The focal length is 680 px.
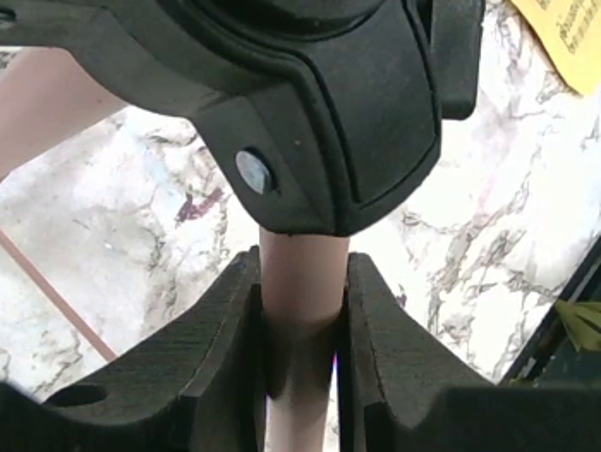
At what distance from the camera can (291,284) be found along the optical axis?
0.103 m

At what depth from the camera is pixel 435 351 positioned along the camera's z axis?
89 mm

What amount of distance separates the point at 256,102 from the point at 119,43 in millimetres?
15

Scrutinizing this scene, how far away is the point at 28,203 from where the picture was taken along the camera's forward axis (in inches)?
10.87

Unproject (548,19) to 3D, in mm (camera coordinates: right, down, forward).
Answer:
(177, -147, 463)

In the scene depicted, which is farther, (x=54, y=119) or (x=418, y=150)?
(x=54, y=119)

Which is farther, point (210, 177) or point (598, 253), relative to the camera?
point (598, 253)

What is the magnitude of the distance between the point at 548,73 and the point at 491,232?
0.132 meters

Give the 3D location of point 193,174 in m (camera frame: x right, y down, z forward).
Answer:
(-0.050, -0.024, 0.315)

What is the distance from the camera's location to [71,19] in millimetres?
64

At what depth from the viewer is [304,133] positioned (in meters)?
0.066

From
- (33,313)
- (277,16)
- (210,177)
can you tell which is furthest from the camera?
(210,177)

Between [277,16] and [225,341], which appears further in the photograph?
[225,341]

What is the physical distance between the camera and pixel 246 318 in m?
0.106

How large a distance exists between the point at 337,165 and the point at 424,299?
333 millimetres

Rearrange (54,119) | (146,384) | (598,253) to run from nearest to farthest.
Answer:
(146,384)
(54,119)
(598,253)

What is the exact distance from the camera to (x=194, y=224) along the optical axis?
0.315 metres

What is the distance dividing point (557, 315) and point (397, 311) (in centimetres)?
39.3

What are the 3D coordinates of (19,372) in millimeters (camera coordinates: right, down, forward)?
(-110, 57, 272)

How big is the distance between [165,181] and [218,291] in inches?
7.83

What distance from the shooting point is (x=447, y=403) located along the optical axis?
1.32 inches

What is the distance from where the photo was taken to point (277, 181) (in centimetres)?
7.2

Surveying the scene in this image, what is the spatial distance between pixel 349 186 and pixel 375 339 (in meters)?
0.032
